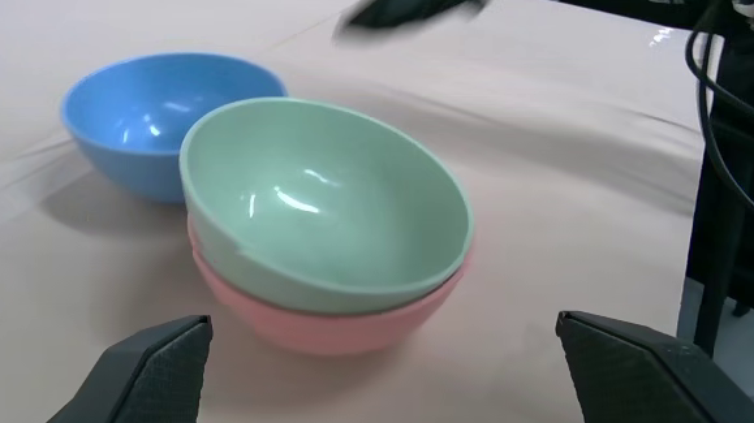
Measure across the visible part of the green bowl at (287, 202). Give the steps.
Real size ≈ 12.3 cm
Opposite edges: (182, 181), (471, 239)
Apparent size = √((471 - 182)² + (239 - 181)²) = 295 px
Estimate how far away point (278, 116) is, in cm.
27.1
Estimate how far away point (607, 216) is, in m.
0.340
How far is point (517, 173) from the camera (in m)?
0.369
